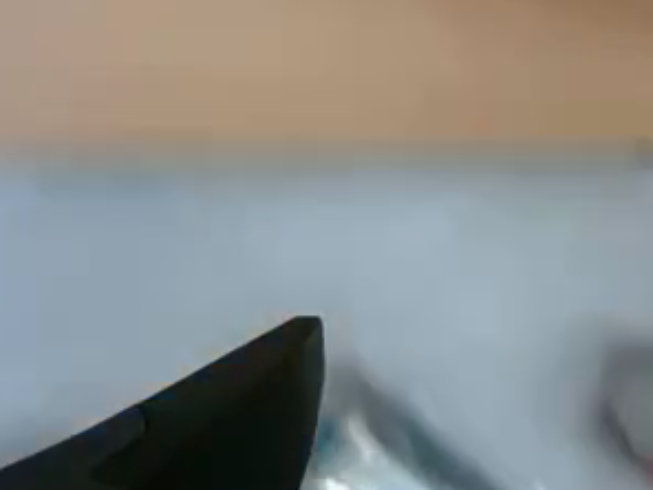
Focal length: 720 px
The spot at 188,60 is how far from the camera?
21.3 cm
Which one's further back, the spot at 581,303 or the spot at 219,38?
The spot at 581,303
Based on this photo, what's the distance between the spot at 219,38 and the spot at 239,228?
7.7 cm
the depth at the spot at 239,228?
27.0 cm
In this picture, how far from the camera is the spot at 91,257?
25.6 cm
